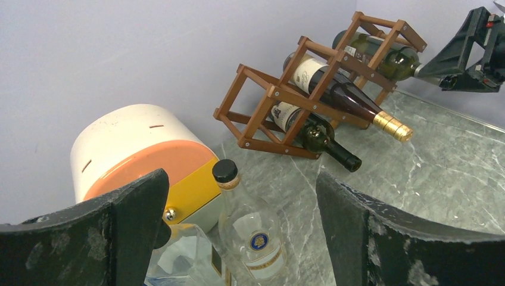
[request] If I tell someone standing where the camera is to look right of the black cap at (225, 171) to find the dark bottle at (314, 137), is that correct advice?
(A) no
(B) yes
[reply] B
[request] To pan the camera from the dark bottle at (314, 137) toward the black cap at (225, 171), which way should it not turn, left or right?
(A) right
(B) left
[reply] A
